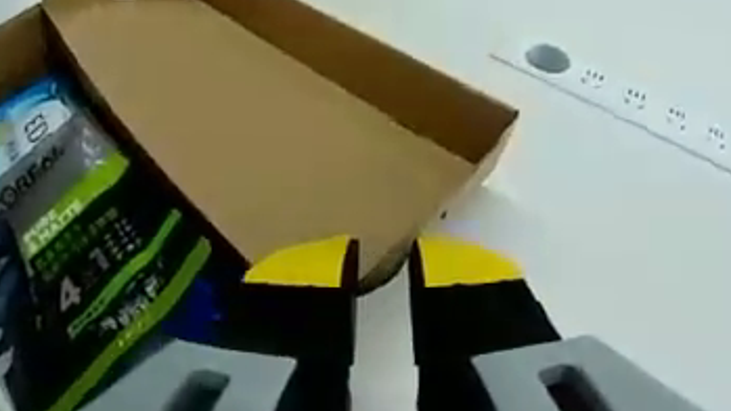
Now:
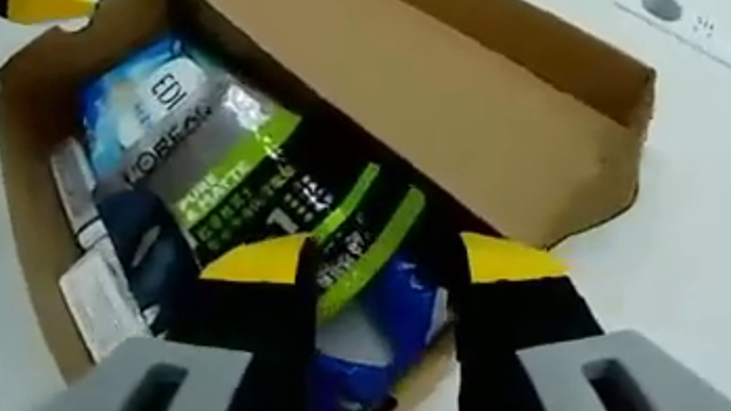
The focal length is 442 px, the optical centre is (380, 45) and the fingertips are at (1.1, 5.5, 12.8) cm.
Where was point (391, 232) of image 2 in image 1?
[180, 278]
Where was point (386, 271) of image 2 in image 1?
[175, 314]
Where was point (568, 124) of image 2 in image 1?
[418, 170]
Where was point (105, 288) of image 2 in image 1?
out of view
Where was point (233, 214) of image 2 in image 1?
[64, 249]
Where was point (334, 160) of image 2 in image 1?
[146, 206]
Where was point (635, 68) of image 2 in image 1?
[498, 110]
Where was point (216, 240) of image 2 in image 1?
[48, 271]
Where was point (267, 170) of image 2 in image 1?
[95, 211]
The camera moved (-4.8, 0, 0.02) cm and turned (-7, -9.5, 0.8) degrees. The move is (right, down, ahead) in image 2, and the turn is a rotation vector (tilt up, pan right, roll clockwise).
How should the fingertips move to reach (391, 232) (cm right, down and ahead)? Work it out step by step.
In image 1: (180, 278)
Lens distortion: too large to triangulate
Estimated depth ~ 14.2 cm
Right of the camera ~ 0.4 cm
Down from the camera ~ 6.5 cm
Offset = (right, down, depth) - fingertips = (0.4, 6.5, 14.2) - (1.1, 5.5, 12.8) = (-0.7, 1.0, 1.4) cm
Between the fingers? maybe
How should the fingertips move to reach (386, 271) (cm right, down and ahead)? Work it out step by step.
In image 1: (175, 314)
Lens distortion: too large to triangulate
Estimated depth ~ 15.5 cm
Right of the camera ~ 0.2 cm
Down from the camera ~ 8.8 cm
Offset = (right, down, depth) - fingertips = (0.2, 8.8, 15.5) - (1.1, 5.5, 12.8) = (-0.9, 3.3, 2.7) cm
Between the fingers? no
